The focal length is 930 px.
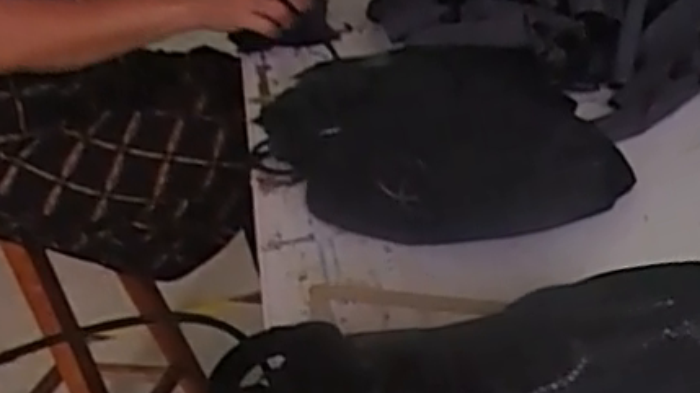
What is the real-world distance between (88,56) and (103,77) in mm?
92

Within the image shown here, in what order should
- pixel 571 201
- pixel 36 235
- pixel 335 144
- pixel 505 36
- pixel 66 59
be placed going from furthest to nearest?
1. pixel 36 235
2. pixel 66 59
3. pixel 505 36
4. pixel 335 144
5. pixel 571 201

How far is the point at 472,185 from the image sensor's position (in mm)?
798

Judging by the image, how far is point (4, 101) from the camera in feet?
4.164

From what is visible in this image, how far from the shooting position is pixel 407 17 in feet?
3.603

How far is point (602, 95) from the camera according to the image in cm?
97.7

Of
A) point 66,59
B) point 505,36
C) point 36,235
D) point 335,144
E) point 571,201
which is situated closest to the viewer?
point 571,201

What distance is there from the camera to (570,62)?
0.975 meters

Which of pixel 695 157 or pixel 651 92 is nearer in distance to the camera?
pixel 695 157

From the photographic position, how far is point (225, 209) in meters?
1.236

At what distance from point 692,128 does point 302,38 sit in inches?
21.69

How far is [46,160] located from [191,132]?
0.181 meters

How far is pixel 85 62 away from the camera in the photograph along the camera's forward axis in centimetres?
117.4

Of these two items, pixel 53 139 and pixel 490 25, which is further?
pixel 53 139

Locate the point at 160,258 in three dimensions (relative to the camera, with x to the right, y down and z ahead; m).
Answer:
(-0.257, 0.088, 1.334)

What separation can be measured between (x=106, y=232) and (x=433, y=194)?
611mm

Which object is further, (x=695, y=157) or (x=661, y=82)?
(x=661, y=82)

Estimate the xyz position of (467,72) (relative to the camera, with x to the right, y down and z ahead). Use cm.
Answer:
(12.8, -13.3, 101.3)

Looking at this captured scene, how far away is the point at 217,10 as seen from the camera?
108.1 centimetres

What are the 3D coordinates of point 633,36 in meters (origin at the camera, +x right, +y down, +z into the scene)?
(0.299, -0.168, 0.968)

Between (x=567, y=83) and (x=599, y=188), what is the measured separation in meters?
0.241

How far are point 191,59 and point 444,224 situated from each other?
2.357 feet

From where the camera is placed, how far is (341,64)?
1120 millimetres
